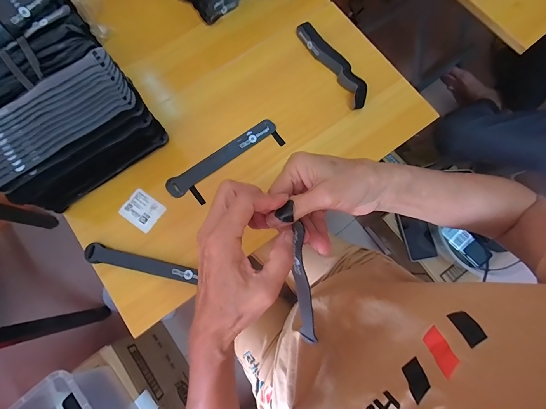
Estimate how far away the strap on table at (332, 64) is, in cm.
49.8
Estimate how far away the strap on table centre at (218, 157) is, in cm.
46.0
